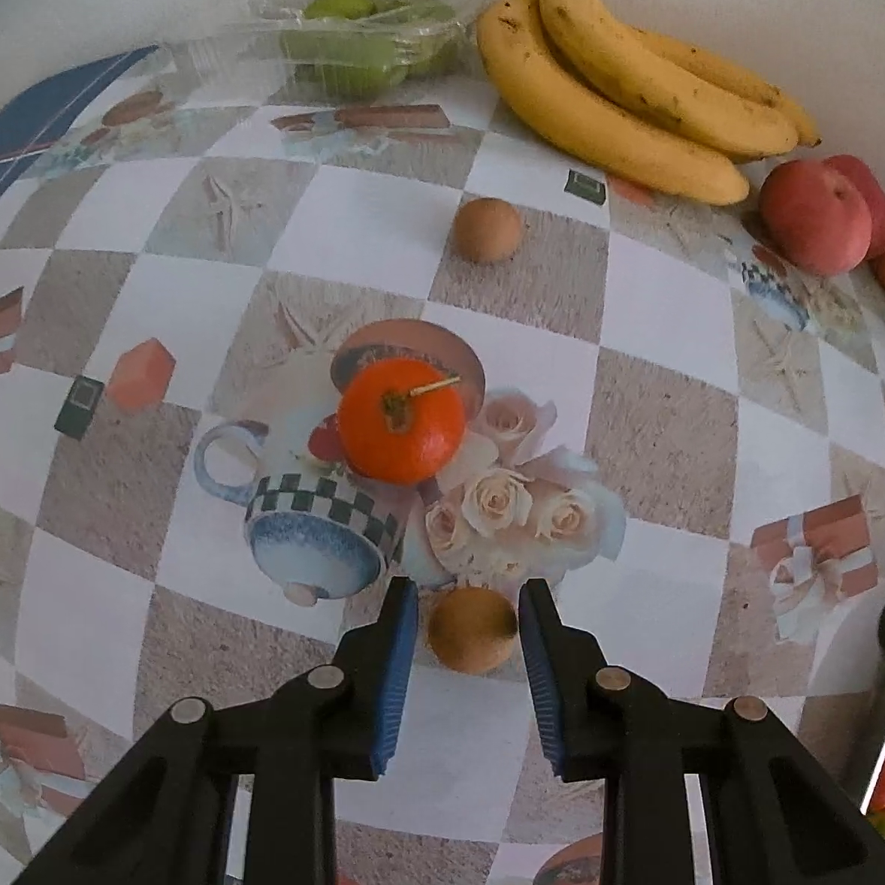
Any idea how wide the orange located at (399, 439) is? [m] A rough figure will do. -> It's about 0.04 metres across.
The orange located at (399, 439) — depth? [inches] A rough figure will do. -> Roughly 5 inches from the viewpoint.
